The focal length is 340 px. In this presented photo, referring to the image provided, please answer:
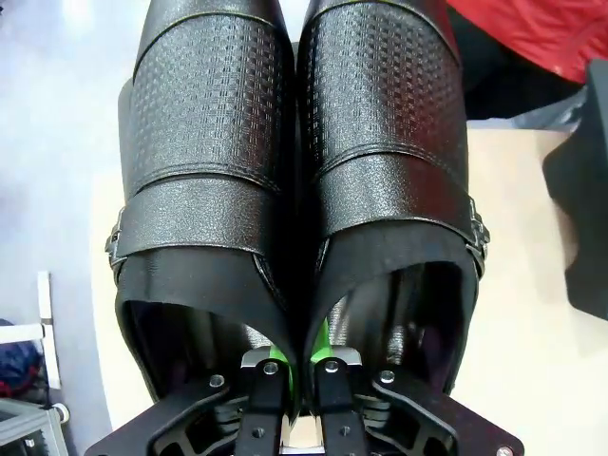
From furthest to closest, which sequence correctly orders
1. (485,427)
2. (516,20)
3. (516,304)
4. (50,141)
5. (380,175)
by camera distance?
(50,141), (516,20), (516,304), (380,175), (485,427)

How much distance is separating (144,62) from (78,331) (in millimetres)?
1476

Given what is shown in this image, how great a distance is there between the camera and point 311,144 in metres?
0.13

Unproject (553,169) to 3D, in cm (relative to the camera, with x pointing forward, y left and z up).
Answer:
(29.1, -27.4, 7.0)

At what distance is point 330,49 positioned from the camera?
12.3 centimetres

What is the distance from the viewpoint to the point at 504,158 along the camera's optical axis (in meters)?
0.31

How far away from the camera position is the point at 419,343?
13.6 cm

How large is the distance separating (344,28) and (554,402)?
394 mm

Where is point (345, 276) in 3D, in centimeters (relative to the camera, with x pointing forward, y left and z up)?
(10.4, -1.5, -1.3)

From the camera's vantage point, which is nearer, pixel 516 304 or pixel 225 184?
pixel 225 184

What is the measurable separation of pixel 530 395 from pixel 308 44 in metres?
0.36

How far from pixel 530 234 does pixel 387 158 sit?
0.28m

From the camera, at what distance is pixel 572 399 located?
26.3 cm

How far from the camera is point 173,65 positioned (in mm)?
115

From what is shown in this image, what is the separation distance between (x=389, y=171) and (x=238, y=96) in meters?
0.06

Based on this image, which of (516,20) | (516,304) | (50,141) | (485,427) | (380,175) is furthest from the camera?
(50,141)

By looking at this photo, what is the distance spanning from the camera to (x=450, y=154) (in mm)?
121

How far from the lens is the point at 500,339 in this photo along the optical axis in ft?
0.90

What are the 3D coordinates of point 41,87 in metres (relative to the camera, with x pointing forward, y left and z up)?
(1.363, 1.367, 0.791)

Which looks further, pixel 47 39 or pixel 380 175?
pixel 47 39

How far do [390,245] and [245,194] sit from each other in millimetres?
49

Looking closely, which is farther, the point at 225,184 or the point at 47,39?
the point at 47,39

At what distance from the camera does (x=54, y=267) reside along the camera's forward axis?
49.26 inches
